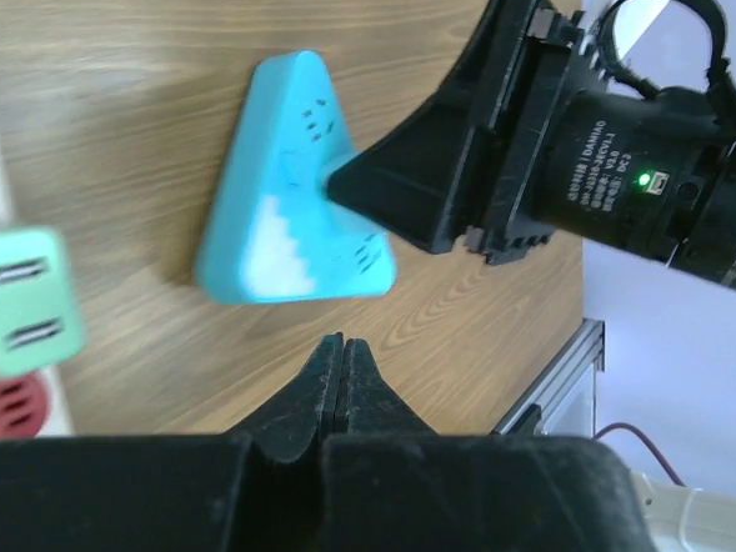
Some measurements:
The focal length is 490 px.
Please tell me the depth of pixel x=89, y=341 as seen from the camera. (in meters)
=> about 0.218 meters
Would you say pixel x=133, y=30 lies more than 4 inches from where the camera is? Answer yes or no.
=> yes
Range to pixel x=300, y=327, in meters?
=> about 0.313 meters
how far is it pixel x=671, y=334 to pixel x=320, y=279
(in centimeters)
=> about 63.9 centimeters
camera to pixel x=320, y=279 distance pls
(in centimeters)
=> about 26.3 centimeters
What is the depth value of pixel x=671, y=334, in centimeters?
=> about 69.7 centimeters
